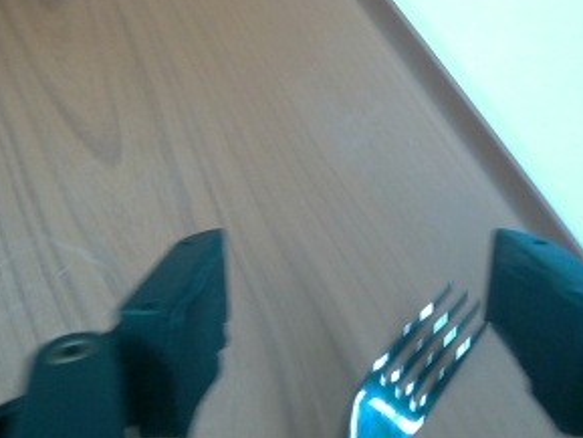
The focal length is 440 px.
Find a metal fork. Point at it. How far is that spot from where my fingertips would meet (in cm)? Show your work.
Where the fingertips would meet: pixel (352, 257), depth ≈ 11.2 cm
Metal fork: pixel (400, 392), depth ≈ 15.9 cm
Ahead = object depth - fingertip depth = 15.9 - 11.2 = 4.7 cm
Right of the fingertips ≈ 2.1 cm
Down from the fingertips ≈ 5.2 cm
Total distance = √(ahead² + right² + down²) = √(4.7² + 2.1² + 5.2²) = 7.3 cm
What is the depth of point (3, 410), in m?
0.153
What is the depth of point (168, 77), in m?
0.206
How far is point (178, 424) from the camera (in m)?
0.070
